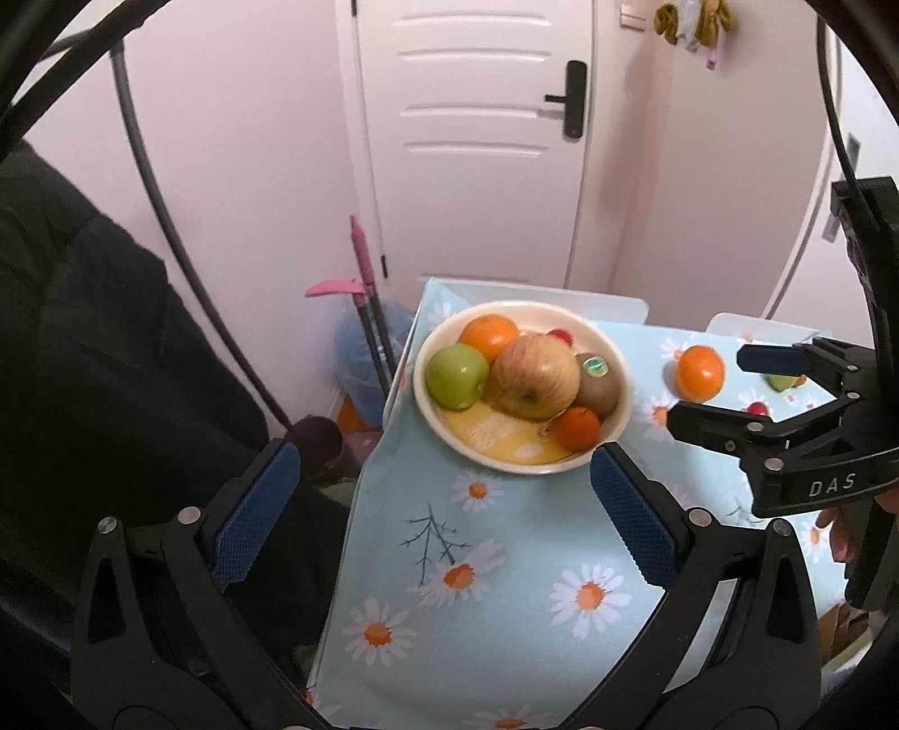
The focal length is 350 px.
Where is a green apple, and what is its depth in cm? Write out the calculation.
Position in the image: (457, 373)
Edges: (443, 407), (468, 345)
Apparent span = √((468 − 443)² + (407 − 345)²) = 67 px
True span ≈ 5.6 cm
Distance from the camera = focal length × true span ÷ apparent span = 350 × 5.6 ÷ 67 = 29.3 cm
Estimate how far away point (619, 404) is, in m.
0.276
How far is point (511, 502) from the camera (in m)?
0.248
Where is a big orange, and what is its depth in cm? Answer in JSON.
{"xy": [700, 366], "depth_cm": 28.0}
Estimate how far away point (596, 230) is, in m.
1.155
